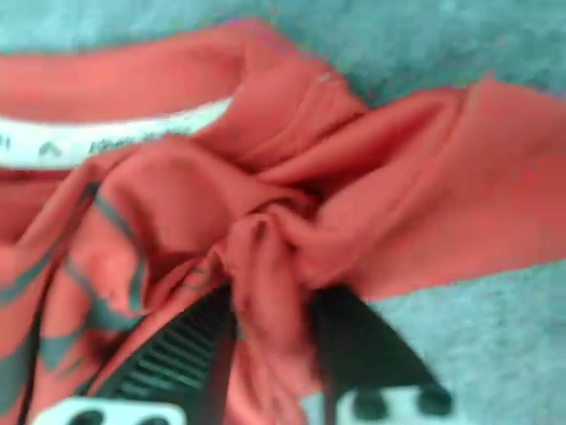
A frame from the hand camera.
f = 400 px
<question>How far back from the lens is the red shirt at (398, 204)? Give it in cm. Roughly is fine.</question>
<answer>about 10cm</answer>
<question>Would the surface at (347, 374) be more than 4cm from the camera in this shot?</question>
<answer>yes</answer>
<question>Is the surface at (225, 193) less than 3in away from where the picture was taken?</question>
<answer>no</answer>
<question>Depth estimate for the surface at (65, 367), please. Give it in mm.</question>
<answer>about 118mm</answer>
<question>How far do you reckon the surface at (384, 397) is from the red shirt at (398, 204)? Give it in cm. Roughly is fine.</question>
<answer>about 5cm</answer>
